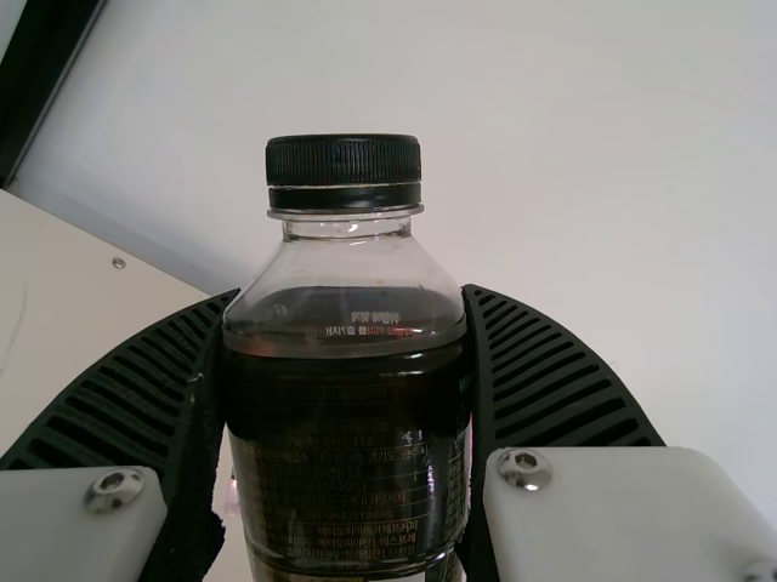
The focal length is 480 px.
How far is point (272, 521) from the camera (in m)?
0.101
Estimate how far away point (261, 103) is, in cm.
46.3
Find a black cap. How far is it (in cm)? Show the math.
Position in the image: (359, 172)
Endpoints: (343, 135), (343, 209)
Apparent size = 209 - 135 = 74 px
True size ≈ 1.5 cm
Depth = focal length × true size / apparent size = 480 × 1.5 / 74 = 9.7 cm
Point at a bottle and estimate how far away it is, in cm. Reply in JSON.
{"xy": [346, 376], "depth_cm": 9.2}
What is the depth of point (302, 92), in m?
0.458
